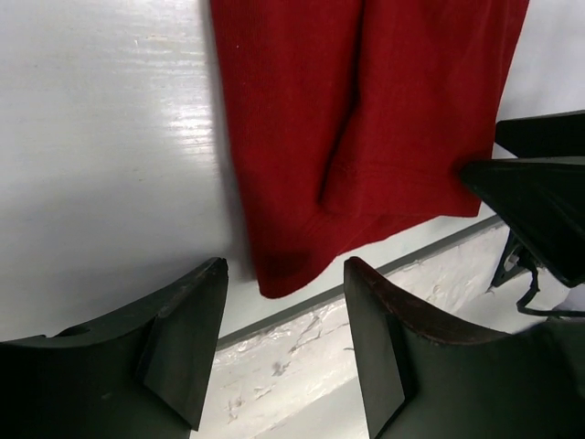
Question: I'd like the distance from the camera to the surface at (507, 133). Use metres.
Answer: 0.244 metres

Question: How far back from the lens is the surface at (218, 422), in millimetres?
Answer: 189 millimetres

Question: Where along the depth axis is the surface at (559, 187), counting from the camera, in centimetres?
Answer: 17.5 centimetres

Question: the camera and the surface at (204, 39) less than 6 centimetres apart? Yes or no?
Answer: no

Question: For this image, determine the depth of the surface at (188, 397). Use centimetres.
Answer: 10.6 centimetres

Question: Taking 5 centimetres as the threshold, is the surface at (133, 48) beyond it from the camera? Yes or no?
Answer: yes

